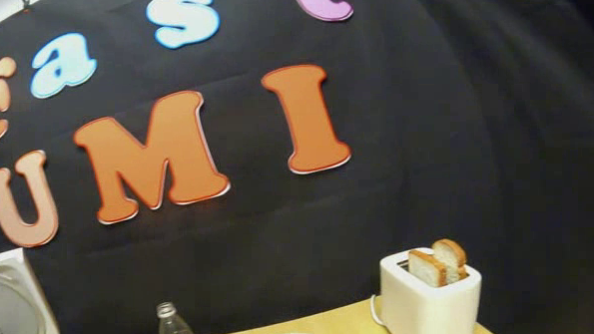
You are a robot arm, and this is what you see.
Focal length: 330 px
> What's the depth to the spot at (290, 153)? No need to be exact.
The depth is 80 cm.
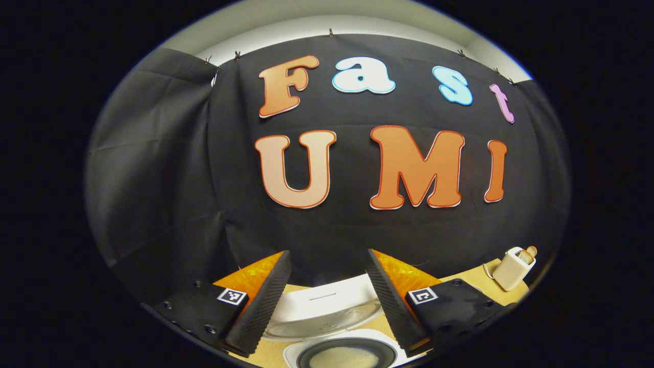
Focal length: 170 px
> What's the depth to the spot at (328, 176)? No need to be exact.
The depth is 55 cm.
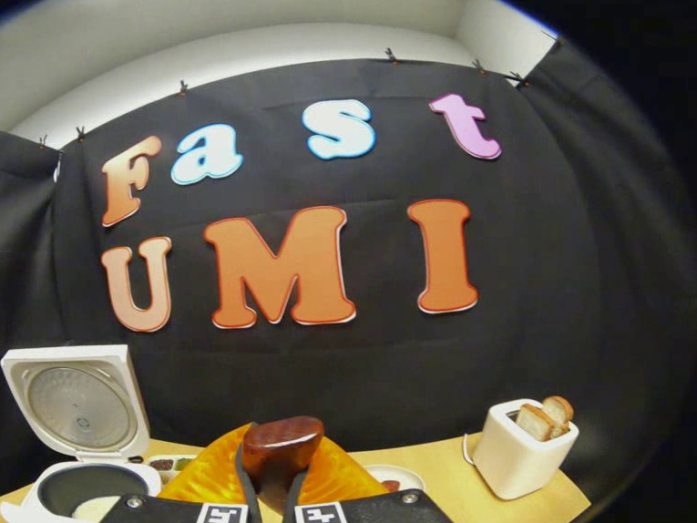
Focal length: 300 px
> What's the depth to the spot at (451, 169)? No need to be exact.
The depth is 75 cm.
